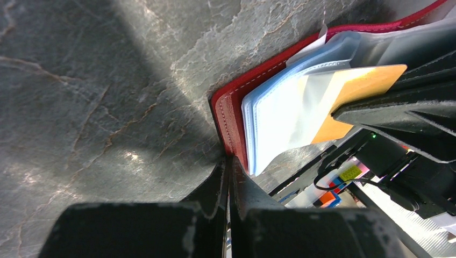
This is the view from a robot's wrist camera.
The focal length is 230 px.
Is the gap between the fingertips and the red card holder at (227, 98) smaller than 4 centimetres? no
